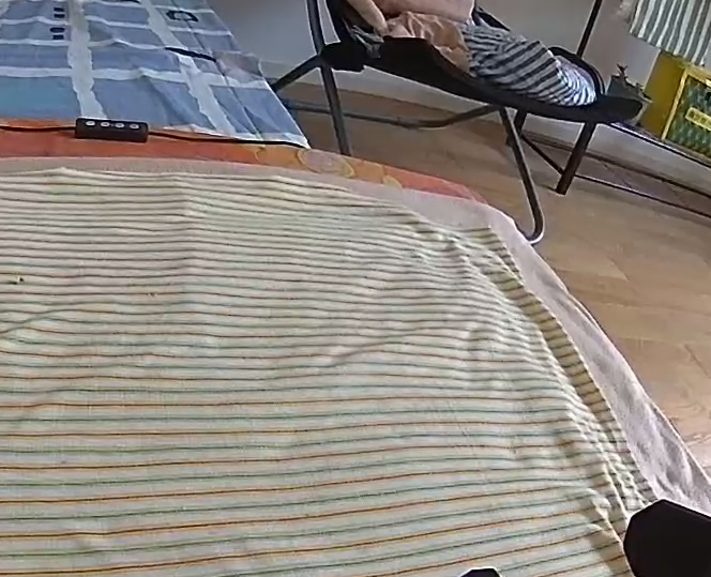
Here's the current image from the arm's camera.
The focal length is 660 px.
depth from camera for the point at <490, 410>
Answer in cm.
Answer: 41.2cm.
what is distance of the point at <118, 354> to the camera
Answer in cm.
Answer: 33.3cm.
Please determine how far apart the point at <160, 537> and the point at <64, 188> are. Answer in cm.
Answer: 28.6cm.
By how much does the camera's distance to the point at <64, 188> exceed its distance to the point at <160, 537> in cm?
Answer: 18.2cm.
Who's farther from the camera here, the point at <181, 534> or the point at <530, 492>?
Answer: The point at <530, 492>.
